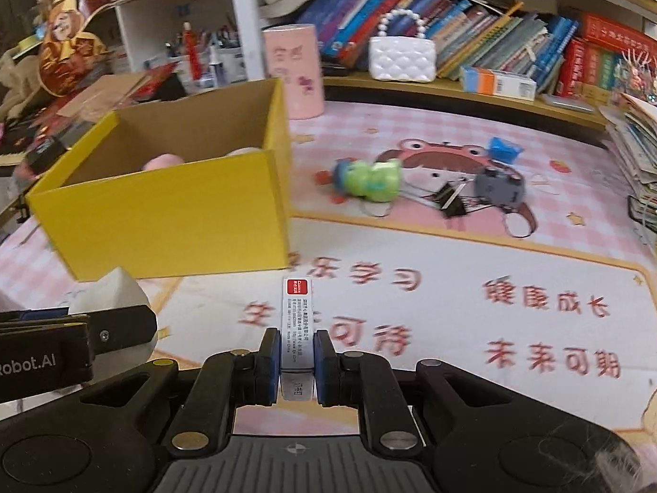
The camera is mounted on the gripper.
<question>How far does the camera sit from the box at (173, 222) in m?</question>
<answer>About 0.282 m</answer>
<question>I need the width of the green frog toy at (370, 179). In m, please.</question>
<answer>About 0.042 m</answer>
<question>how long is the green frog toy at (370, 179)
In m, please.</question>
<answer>About 0.074 m</answer>
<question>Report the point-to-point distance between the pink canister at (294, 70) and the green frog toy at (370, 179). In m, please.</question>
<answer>About 0.284 m</answer>
